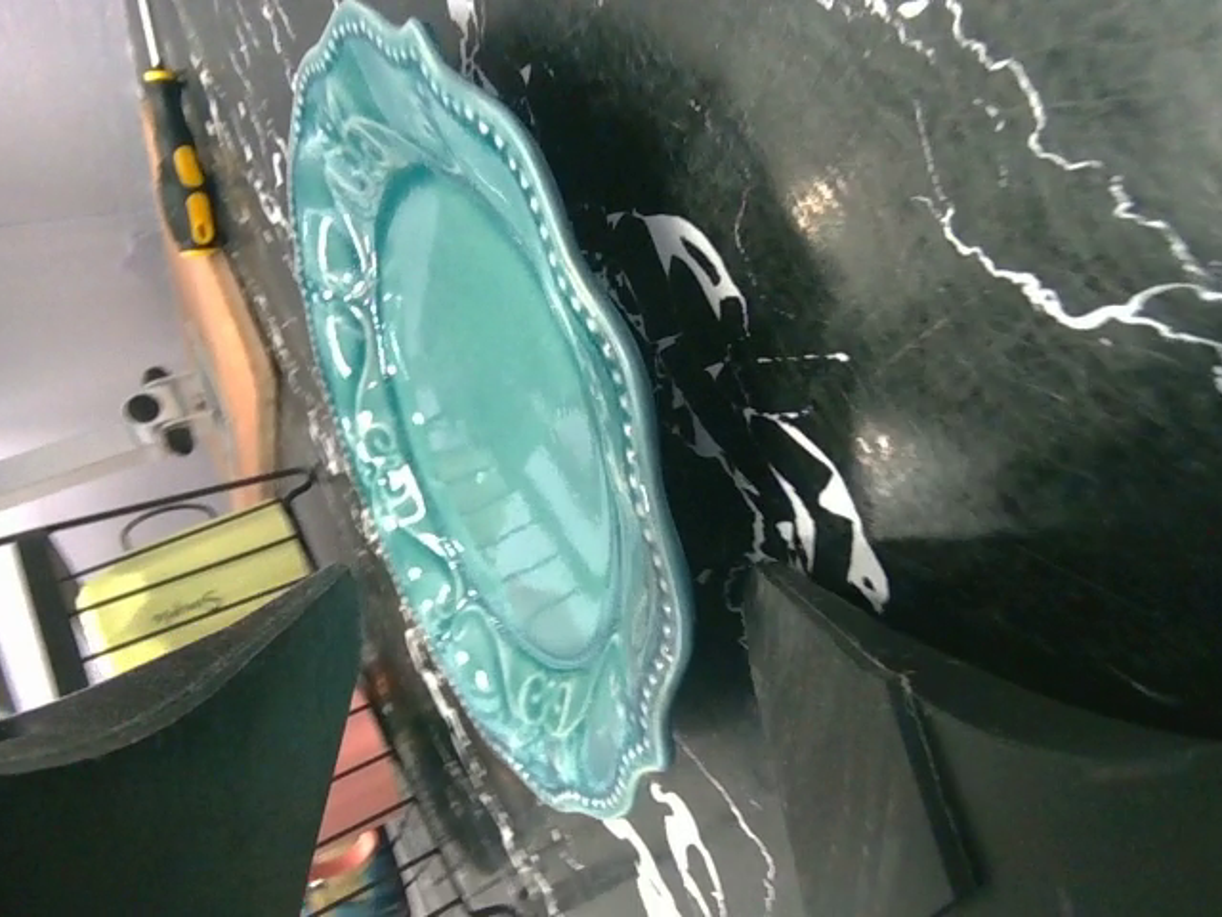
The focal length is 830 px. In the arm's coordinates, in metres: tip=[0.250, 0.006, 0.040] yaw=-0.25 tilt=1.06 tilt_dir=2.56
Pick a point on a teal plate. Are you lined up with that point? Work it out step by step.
Teal plate: at (501, 440)
Going straight down, the gripper lands at: (703, 514)
Gap right in the picture ≈ -0.075 m
Gap up in the picture ≈ -0.021 m (measured in the arm's xy plane; from this camera angle, the point appears above the landing spot)
Picture right, in the arm's axes = (cos(yaw), sin(yaw)) = (cos(-0.25), sin(-0.25)) = (0.969, -0.247)
Picture up, in the arm's axes = (-sin(yaw), cos(yaw)) = (0.247, 0.969)
Move = gap right × picture right + gap up × picture up = -0.075 × (0.969, -0.247) + (-0.021) × (0.247, 0.969) = (-0.078, -0.002) m
New position = tip + move = (0.250, 0.006) + (-0.078, -0.002) = (0.172, 0.004) m
Distance to move = √((-0.078)² + (-0.002)²) = 0.078 m
Lined up (within 0.02 m)? 0.078 ≥ 0.02, so no
